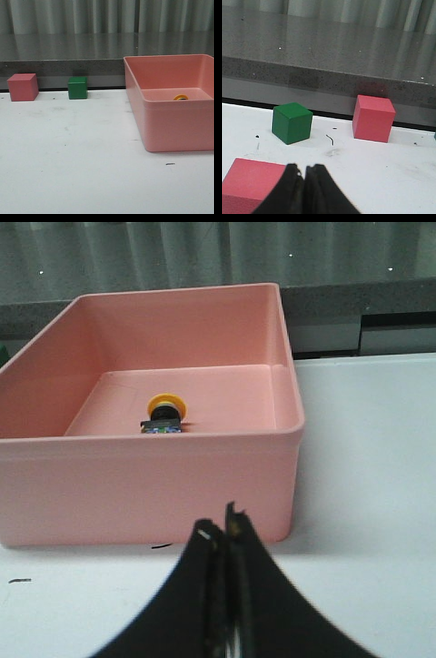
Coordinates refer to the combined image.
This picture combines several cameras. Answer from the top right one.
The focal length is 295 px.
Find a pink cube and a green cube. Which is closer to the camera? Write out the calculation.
Pink cube: pixel (248, 192), depth ≈ 28.3 cm
Green cube: pixel (291, 123), depth ≈ 46.3 cm
Compare the depths: 28.3 < 46.3
Closer: pink cube
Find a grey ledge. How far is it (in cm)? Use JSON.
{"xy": [297, 59], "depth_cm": 58.6}
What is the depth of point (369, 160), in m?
0.465
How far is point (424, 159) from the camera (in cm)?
48.7
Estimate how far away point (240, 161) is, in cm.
32.4
